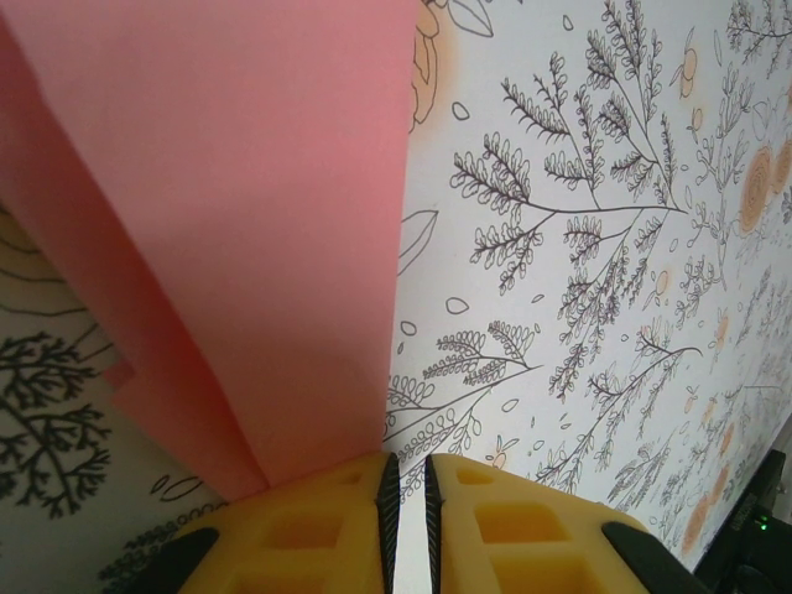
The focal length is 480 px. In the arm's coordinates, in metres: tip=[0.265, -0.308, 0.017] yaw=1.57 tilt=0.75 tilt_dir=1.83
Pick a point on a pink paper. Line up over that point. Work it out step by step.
Pink paper: at (248, 223)
Spot straight below the gripper: (395, 464)
Gap right in the image ~ -0.027 m
Gap up in the image ~ 0.051 m
Image right, in the arm's axes = (cos(yaw), sin(yaw)) = (cos(1.57), sin(1.57)) = (0.001, 1.000)
Image up, in the arm's axes = (-sin(yaw), cos(yaw)) = (-1.000, 0.001)
Move = gap right * image right + gap up * image up = -0.027 * (0.001, 1.000) + 0.051 * (-1.000, 0.001) = (-0.051, -0.027) m
New position = tip + move = (0.265, -0.308) + (-0.051, -0.027) = (0.214, -0.335) m
Distance to move = sqrt((-0.051)**2 + (-0.027)**2) = 0.058 m
Lined up before moving (within 0.02 m)? 0.058 >= 0.02, so no
